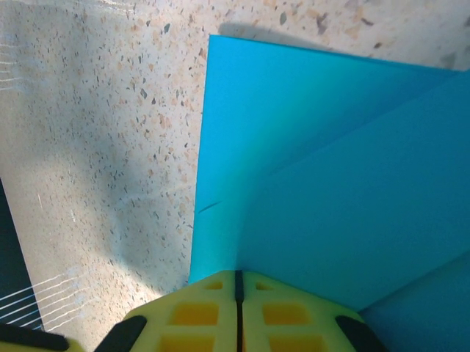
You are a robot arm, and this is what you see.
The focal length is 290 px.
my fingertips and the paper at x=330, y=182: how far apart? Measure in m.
0.049

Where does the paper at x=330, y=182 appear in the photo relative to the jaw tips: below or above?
above

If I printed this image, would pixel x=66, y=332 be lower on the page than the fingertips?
yes

